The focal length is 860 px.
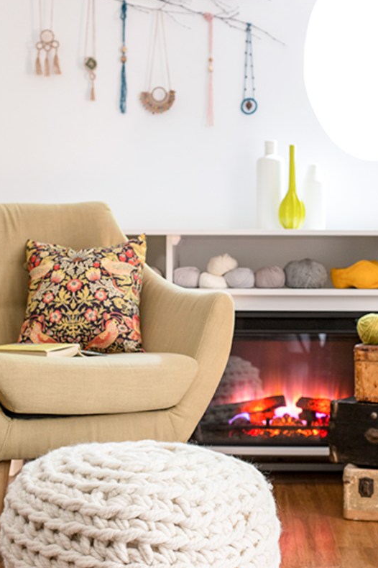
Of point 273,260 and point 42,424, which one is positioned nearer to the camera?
point 42,424

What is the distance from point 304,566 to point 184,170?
1.94 meters

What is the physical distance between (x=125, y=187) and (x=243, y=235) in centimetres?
64

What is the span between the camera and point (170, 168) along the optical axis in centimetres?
363

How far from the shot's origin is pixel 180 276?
3.30 metres

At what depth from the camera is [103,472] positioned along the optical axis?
179 centimetres

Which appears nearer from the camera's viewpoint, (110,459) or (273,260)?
(110,459)

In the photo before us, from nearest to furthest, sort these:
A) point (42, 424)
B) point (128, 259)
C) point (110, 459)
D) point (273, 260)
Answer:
point (110, 459)
point (42, 424)
point (128, 259)
point (273, 260)

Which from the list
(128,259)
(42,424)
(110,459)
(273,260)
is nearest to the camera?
(110,459)

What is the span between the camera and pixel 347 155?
3628 mm

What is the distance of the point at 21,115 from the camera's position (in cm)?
364

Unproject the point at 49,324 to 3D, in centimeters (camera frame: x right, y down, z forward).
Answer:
(-43, 13, 270)

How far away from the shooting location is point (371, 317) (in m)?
2.76

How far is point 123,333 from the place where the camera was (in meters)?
2.72

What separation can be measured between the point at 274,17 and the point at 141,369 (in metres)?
1.94

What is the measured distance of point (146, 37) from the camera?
11.9 ft

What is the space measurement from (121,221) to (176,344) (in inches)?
44.1

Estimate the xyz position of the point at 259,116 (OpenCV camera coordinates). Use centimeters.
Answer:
(29, -70, 362)

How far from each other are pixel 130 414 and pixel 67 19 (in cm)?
199

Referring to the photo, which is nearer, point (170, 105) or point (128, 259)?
point (128, 259)

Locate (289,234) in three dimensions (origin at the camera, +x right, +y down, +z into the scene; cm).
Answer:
(38, -19, 324)

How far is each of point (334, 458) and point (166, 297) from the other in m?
0.74

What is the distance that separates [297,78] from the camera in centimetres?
363
